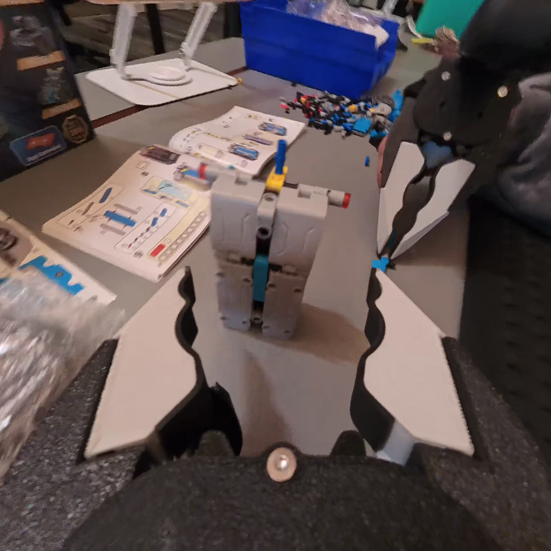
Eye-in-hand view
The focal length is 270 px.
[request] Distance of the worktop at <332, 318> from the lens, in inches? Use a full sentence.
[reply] Relative to the camera, the worktop at <332, 318> sits at a depth of 8.7 inches.
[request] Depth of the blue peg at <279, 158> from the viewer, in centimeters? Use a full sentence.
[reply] Seen from the camera, the blue peg at <279, 158> lies at a depth of 14.3 centimeters.
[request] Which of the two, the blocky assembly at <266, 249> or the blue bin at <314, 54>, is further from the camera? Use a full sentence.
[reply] Between the blocky assembly at <266, 249> and the blue bin at <314, 54>, the greater distance from the camera belongs to the blue bin.
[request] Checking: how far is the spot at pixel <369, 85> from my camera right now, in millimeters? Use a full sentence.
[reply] Looking through the camera, the spot at pixel <369, 85> is about 533 millimeters away.
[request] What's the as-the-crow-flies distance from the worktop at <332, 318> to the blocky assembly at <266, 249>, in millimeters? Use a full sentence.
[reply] As the crow flies, the worktop at <332, 318> to the blocky assembly at <266, 249> is 107 millimeters.
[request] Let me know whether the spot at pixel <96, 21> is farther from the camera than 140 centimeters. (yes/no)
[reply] Yes.
